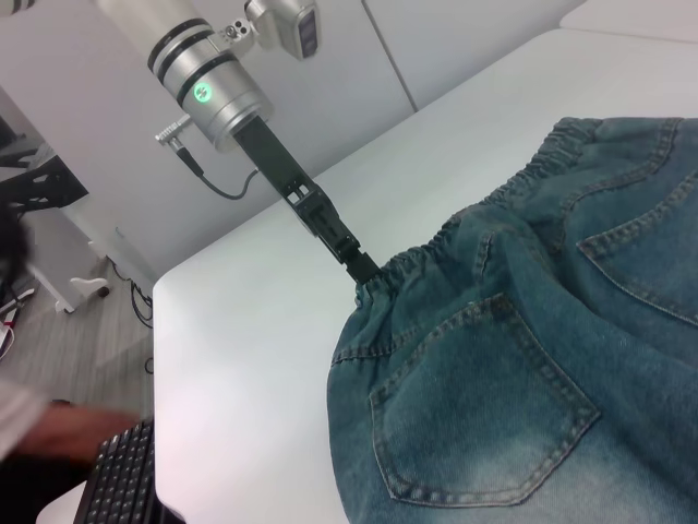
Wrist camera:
When you look at this photo, can you tell me which of the two, point [28, 86] or point [300, 394], is positioned farther away from the camera that took it? Tell me briefly.
Point [28, 86], by depth.
The keyboard at [120, 481] further away than point [394, 509]? Yes or no?
yes
dist point [416, 507] to the keyboard at [120, 481]? Give it in inches. Tell me briefly.
Estimated: 20.0 inches.
